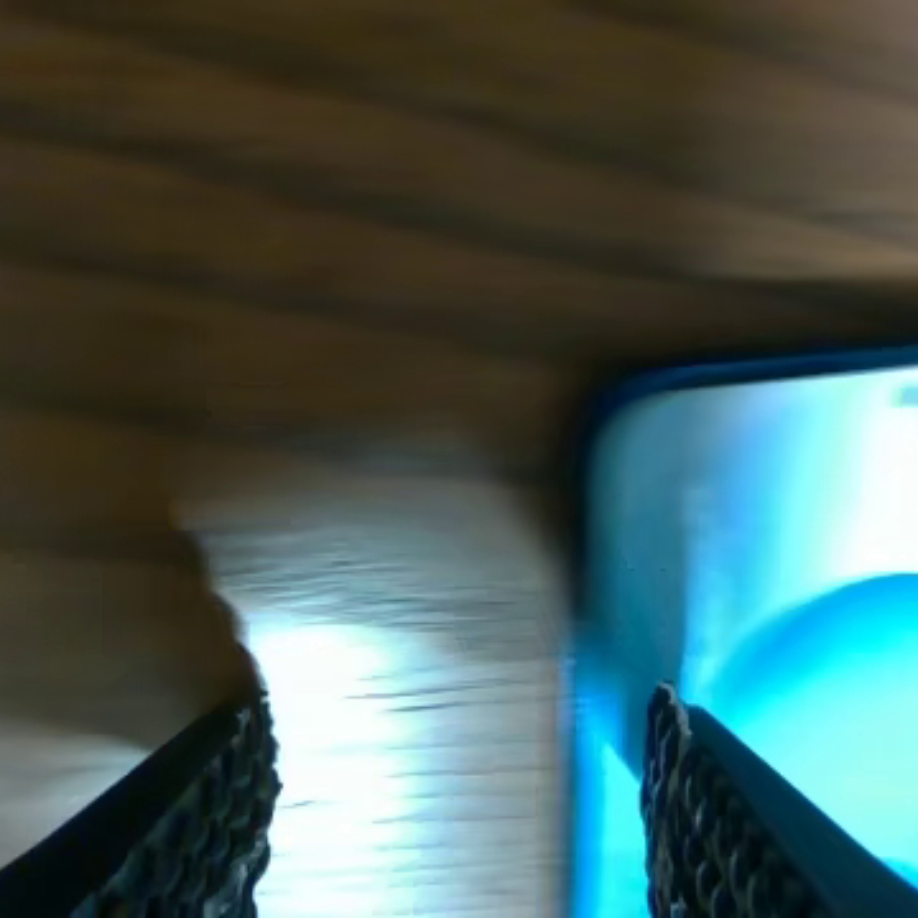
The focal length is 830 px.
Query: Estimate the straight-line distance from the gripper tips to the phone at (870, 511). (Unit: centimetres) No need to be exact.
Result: 6 cm
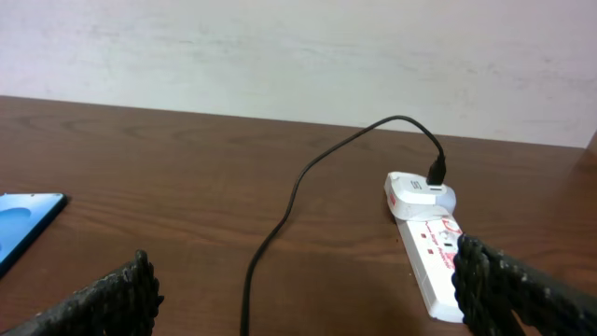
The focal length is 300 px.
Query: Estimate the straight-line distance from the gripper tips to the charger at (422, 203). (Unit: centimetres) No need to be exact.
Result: 27 cm
